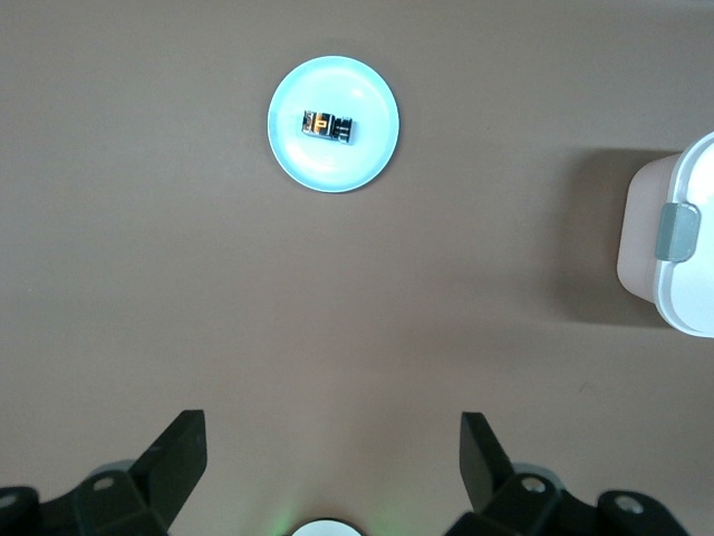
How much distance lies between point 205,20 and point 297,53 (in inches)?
5.40

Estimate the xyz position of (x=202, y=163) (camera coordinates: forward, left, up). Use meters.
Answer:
(0.638, 0.234, 0.161)

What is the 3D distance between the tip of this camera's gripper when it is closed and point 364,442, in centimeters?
57.4

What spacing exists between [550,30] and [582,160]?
18.4cm

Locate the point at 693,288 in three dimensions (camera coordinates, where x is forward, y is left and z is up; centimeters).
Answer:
(48.8, -37.9, -1.8)

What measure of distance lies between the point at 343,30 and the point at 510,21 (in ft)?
0.762

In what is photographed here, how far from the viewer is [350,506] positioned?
0.716 meters

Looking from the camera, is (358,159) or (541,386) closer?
(358,159)

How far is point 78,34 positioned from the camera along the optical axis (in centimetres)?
61.6

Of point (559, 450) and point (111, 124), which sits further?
point (559, 450)

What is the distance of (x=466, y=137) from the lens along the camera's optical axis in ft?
2.031

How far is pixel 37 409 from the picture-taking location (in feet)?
2.323

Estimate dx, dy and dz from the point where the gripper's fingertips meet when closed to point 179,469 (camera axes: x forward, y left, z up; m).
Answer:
(-0.036, 0.044, 0.004)

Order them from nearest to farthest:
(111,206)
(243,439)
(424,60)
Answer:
(424,60) < (111,206) < (243,439)

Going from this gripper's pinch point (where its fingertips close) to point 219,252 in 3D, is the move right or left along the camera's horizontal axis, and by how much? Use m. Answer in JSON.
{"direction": "left", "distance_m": 0.205}

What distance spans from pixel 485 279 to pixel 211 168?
441 mm

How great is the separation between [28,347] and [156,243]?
0.281m

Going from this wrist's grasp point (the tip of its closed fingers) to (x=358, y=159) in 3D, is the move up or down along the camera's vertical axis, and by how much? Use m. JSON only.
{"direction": "up", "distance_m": 0.226}

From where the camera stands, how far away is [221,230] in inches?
25.66

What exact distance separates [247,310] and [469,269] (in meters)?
0.345

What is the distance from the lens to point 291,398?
0.690m

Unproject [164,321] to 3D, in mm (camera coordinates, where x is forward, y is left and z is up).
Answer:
(677, 308, -76)

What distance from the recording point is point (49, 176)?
0.648 metres

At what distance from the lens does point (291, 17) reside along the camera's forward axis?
60.3 cm

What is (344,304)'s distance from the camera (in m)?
0.663

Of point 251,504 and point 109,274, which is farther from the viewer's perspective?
point 251,504

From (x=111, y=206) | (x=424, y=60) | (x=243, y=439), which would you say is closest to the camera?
(x=424, y=60)
